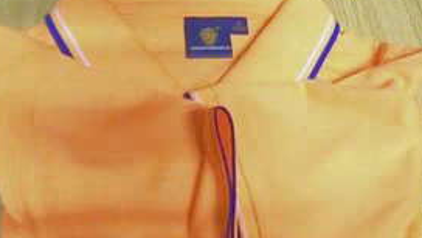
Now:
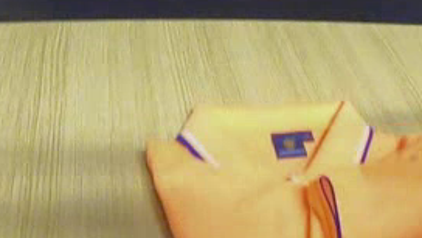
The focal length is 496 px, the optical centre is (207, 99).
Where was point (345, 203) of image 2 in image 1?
[269, 140]
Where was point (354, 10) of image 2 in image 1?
out of view
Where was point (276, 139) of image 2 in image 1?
[192, 27]
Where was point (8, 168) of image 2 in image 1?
out of view
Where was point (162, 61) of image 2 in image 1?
out of view
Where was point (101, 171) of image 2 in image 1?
out of view
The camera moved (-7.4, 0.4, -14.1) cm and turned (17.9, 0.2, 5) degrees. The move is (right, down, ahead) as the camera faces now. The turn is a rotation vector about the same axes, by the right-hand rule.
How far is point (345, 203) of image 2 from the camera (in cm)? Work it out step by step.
In image 1: (269, 140)
Lens distortion: too large to triangulate
Depth by eye ≈ 36.4 cm
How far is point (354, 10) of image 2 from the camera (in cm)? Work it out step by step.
In image 1: out of view, so can't triangulate
Depth by eye ≈ 54.6 cm
